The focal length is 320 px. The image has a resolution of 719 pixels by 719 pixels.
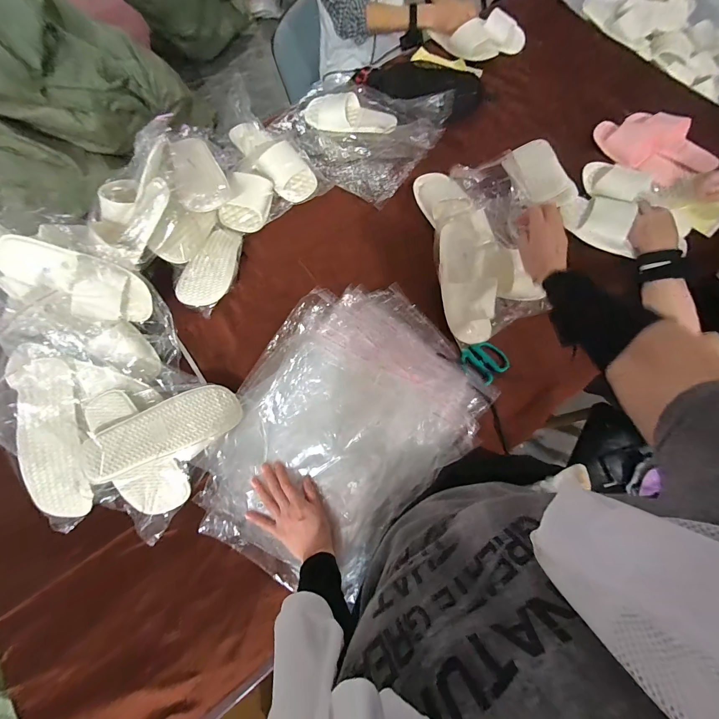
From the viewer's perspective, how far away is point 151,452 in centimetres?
54.0

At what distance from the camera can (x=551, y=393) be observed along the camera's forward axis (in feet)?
2.050

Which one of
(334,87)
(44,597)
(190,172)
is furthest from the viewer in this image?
(334,87)

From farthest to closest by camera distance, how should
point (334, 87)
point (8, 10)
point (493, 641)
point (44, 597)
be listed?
point (8, 10) > point (334, 87) > point (44, 597) > point (493, 641)

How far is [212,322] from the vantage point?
0.678 m

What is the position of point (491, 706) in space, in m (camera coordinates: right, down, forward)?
(0.072, 0.189, 0.176)

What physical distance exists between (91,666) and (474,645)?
649 millimetres

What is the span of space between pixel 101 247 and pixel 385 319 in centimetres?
51.1

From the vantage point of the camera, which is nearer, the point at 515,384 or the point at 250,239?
the point at 515,384

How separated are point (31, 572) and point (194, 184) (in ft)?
2.726

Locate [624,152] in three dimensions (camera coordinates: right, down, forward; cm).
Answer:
(66.1, -51.6, 80.6)

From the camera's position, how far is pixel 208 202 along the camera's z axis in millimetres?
623

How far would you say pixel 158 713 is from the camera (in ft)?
1.606

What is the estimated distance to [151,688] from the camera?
0.498 metres

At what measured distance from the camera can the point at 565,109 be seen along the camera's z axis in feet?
2.837

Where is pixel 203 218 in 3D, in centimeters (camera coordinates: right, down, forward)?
(-34.9, -31.5, 72.3)

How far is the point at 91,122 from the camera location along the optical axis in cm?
123.1

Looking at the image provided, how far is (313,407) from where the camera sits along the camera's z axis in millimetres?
600

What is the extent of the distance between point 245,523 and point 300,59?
4.493 ft

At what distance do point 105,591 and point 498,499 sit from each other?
653 mm

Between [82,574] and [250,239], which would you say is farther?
[250,239]

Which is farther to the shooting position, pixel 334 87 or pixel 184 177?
pixel 334 87

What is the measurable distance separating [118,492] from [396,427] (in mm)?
476
